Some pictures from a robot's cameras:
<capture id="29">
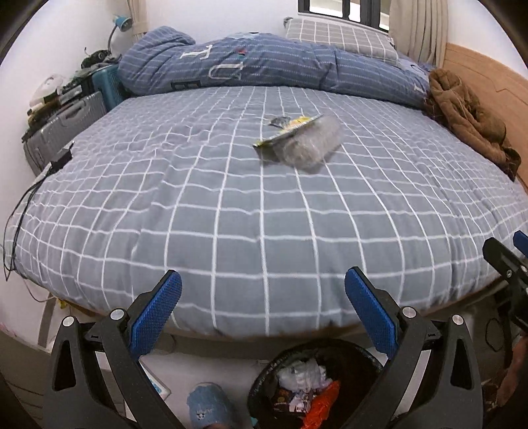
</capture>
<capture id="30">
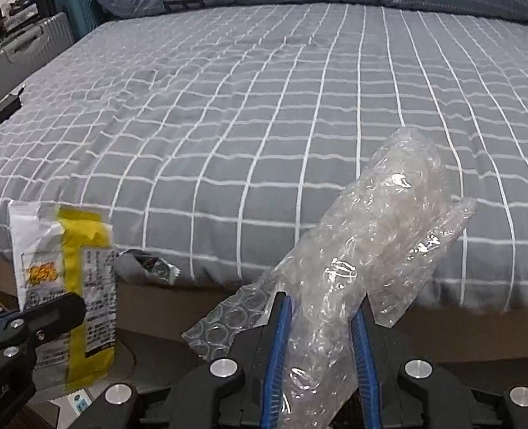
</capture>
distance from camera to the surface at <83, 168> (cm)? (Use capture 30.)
37.2 cm

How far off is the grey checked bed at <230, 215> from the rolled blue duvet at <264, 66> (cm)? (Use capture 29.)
75.5 cm

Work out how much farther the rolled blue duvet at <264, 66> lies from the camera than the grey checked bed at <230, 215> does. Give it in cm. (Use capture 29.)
44.8 cm

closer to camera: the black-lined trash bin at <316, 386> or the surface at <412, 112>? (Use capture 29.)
the black-lined trash bin at <316, 386>

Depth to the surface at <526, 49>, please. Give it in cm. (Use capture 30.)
54.3 cm

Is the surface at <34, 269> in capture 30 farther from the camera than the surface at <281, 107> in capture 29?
no

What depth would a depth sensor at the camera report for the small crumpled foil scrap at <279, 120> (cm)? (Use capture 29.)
40.3 cm

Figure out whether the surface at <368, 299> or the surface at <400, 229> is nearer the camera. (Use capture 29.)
the surface at <368, 299>

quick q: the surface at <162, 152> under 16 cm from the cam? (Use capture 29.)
no

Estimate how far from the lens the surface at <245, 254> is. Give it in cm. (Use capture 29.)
18.2 cm

